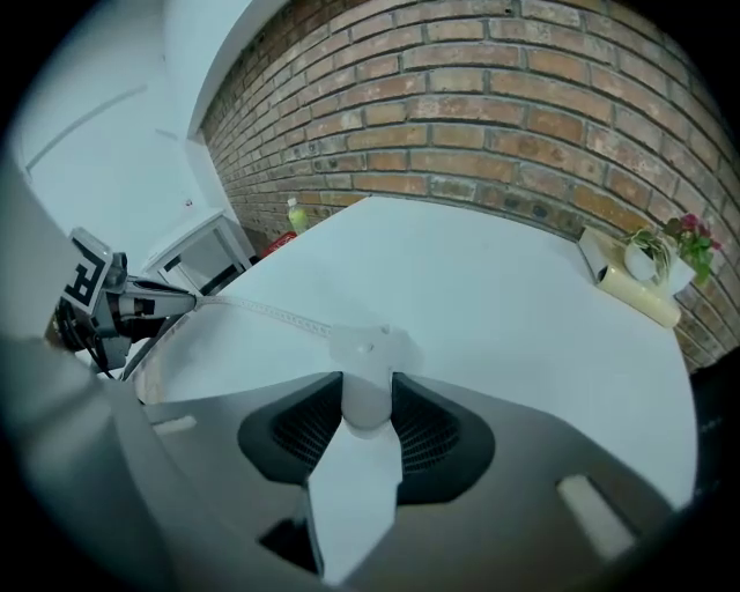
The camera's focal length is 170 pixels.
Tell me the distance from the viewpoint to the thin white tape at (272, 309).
21 cm from the camera.

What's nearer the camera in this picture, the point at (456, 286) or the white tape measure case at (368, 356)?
The white tape measure case at (368, 356) is nearer.

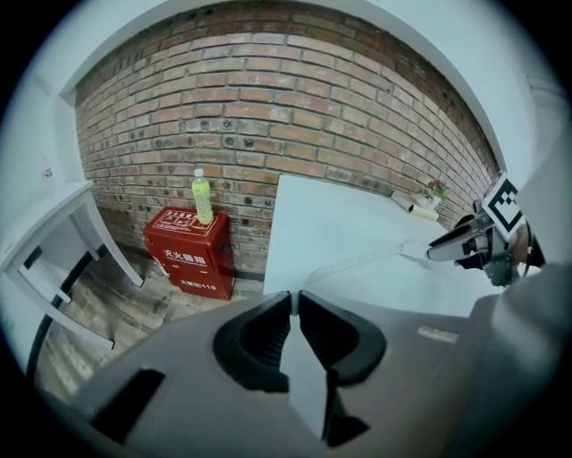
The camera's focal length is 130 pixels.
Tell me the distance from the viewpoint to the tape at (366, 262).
20 cm from the camera.

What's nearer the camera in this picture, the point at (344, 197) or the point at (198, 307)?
The point at (344, 197) is nearer.

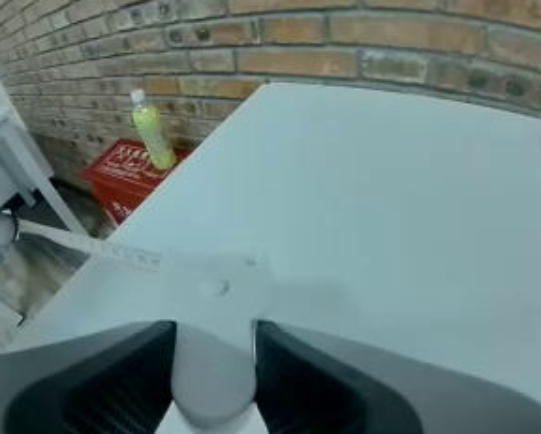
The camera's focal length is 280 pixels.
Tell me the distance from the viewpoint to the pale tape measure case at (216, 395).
10 cm from the camera.

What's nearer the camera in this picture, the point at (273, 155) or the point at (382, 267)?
The point at (382, 267) is nearer.

